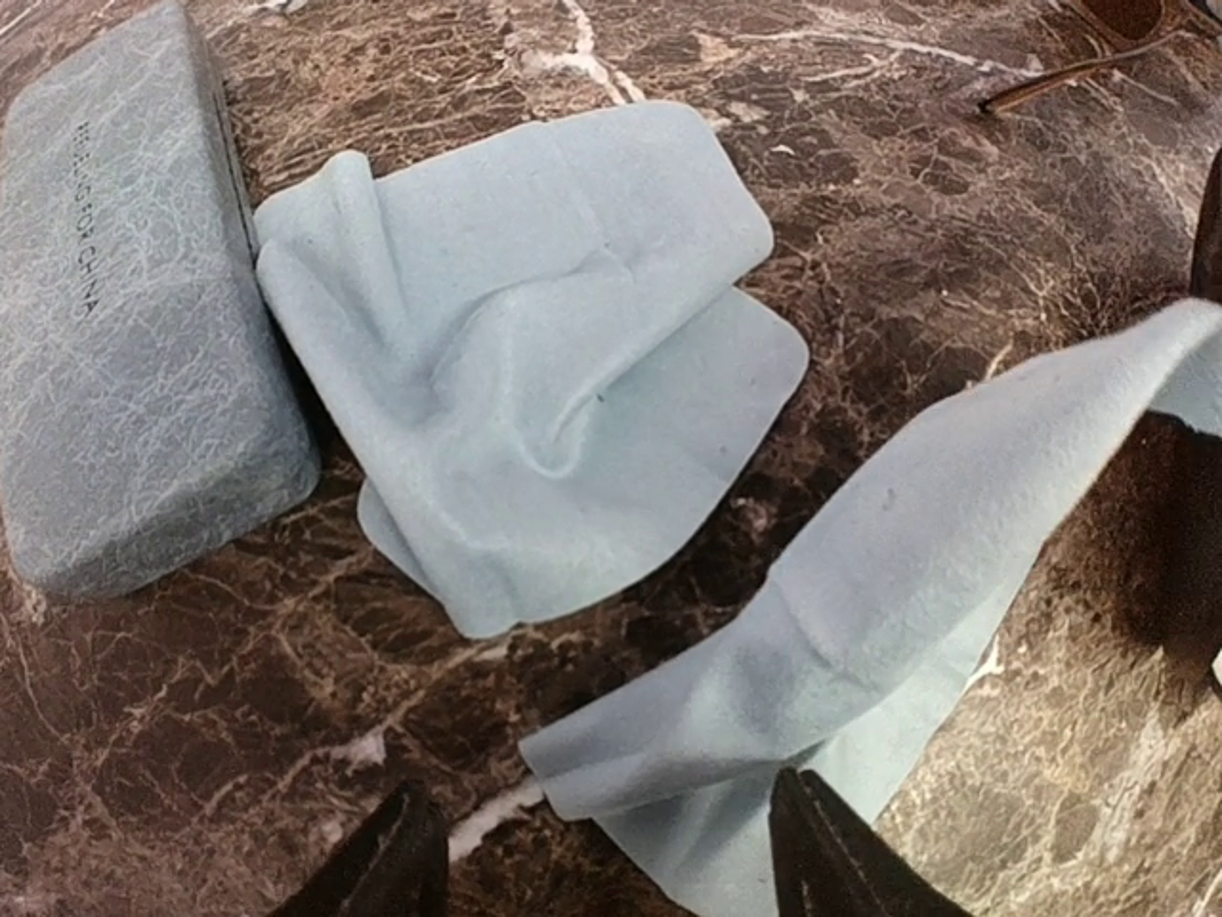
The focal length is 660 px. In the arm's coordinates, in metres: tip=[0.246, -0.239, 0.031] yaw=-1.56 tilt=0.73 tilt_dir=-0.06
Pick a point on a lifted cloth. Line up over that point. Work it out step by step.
Lifted cloth: pixel (898, 612)
Spot straight below the gripper: (606, 796)
Offset right in the picture ≈ 0.035 m
Offset up in the picture ≈ 0.028 m
Picture right, in the arm's axes = (cos(yaw), sin(yaw)) = (cos(-1.56), sin(-1.56)) = (0.011, -1.000)
Picture up, in the arm's axes = (-sin(yaw), cos(yaw)) = (1.000, 0.011)
Move = offset right * picture right + offset up * picture up = 0.035 * (0.011, -1.000) + 0.028 * (1.000, 0.011) = (0.028, -0.035) m
New position = tip + move = (0.246, -0.239) + (0.028, -0.035) = (0.274, -0.274) m
Distance to move = sqrt(0.028^2 + (-0.035)^2) = 0.045 m
Already lined up (within 0.02 m)? 0.045 >= 0.02, so no
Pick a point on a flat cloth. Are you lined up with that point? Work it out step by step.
Flat cloth: pixel (535, 363)
Spot straight below the gripper: (606, 796)
Offset right in the picture ≈ -0.012 m
Offset up in the picture ≈ 0.078 m
Picture right, in the arm's axes = (cos(yaw), sin(yaw)) = (cos(-1.56), sin(-1.56)) = (0.011, -1.000)
Picture up, in the arm's axes = (-sin(yaw), cos(yaw)) = (1.000, 0.011)
Move = offset right * picture right + offset up * picture up = -0.012 * (0.011, -1.000) + 0.078 * (1.000, 0.011) = (0.078, 0.013) m
New position = tip + move = (0.246, -0.239) + (0.078, 0.013) = (0.324, -0.226) m
Distance to move = sqrt(0.078^2 + 0.013^2) = 0.079 m
Lined up (within 0.02 m)? 0.079 >= 0.02, so no
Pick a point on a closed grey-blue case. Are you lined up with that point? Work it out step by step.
Closed grey-blue case: pixel (134, 325)
Spot straight below the gripper: (606, 796)
Offset right in the picture ≈ -0.087 m
Offset up in the picture ≈ 0.079 m
Picture right, in the arm's axes = (cos(yaw), sin(yaw)) = (cos(-1.56), sin(-1.56)) = (0.011, -1.000)
Picture up, in the arm's axes = (-sin(yaw), cos(yaw)) = (1.000, 0.011)
Move = offset right * picture right + offset up * picture up = -0.087 * (0.011, -1.000) + 0.079 * (1.000, 0.011) = (0.078, 0.088) m
New position = tip + move = (0.246, -0.239) + (0.078, 0.088) = (0.324, -0.151) m
Distance to move = sqrt(0.078^2 + 0.088^2) = 0.118 m
Lined up (within 0.02 m)? 0.118 >= 0.02, so no
